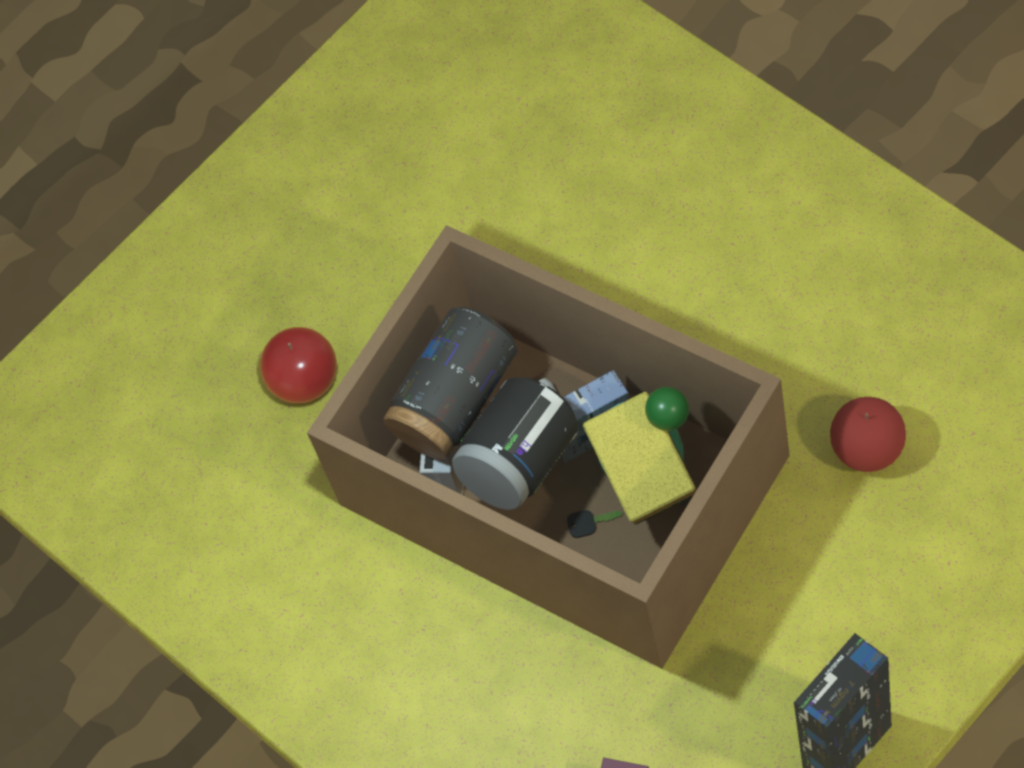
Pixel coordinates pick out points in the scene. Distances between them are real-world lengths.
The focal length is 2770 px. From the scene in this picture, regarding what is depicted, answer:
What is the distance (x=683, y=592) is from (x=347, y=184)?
2.119 ft

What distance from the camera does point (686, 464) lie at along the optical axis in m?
2.797

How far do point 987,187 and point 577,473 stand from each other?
1.173 meters

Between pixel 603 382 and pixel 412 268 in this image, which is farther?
pixel 412 268

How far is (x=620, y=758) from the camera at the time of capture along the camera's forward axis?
8.754 feet

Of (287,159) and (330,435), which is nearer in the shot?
(330,435)

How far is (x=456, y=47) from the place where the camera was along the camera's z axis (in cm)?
307.1

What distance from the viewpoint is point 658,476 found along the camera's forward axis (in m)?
2.691

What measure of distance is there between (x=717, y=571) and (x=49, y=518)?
698 mm

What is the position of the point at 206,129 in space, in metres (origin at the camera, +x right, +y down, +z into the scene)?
(-0.439, -0.366, 3.984)

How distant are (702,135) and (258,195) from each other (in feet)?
1.597

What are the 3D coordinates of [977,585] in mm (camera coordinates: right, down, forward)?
(453, 196, 2698)

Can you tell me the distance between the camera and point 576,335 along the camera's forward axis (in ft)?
9.151

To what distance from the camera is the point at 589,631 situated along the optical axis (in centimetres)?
273.0

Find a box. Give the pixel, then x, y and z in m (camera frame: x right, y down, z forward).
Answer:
(845,707), at (0.298, 0.289, 2.473)

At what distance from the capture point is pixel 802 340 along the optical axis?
2846 mm

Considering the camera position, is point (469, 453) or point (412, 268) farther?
point (412, 268)

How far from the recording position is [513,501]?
105.36 inches
